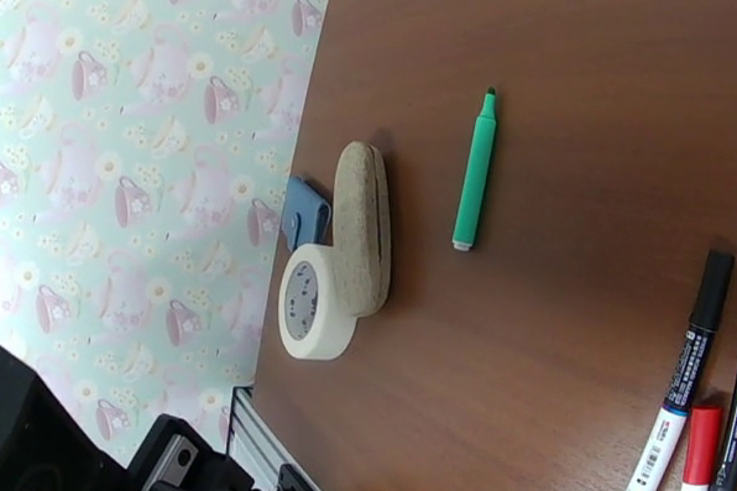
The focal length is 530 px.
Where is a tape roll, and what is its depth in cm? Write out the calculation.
Pixel: (317, 323)
Edge pixels: (317, 245), (317, 359)
Apparent size = 359 - 245 = 114 px
Actual size ≈ 11.1 cm
Depth = focal length * actual size / apparent size = 530 * 11.1 / 114 = 51.6 cm
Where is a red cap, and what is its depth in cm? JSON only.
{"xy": [704, 419], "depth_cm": 20.1}
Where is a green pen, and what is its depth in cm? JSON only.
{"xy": [471, 202], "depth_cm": 36.7}
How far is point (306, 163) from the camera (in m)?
0.65
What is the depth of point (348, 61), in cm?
58.9
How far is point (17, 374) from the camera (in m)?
0.08
